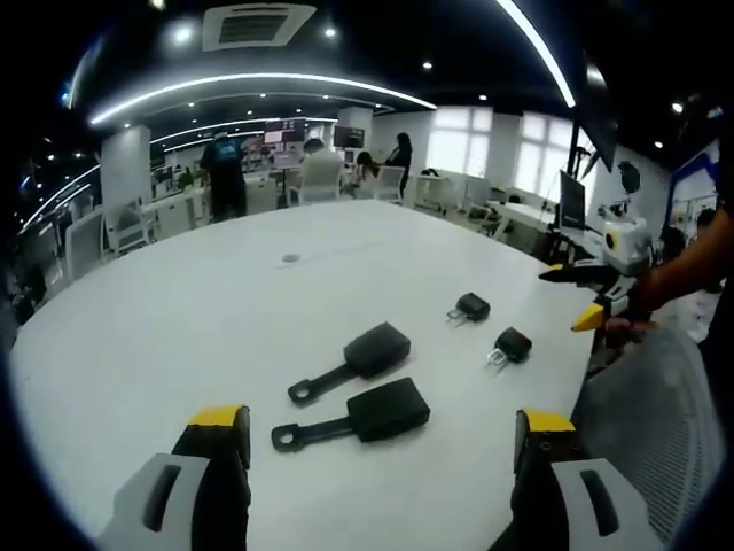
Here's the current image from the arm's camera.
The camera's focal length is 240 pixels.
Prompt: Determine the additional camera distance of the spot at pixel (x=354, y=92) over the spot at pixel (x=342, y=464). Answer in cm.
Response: Around 398.1 centimeters, I think.

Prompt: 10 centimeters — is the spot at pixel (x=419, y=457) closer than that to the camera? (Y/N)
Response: N

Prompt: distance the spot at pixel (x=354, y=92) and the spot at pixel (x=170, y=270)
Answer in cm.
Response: Looks like 592.6 centimeters.

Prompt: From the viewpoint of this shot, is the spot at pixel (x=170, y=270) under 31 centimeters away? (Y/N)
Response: N

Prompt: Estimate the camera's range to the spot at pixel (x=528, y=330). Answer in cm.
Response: 37.7 centimeters, roughly.

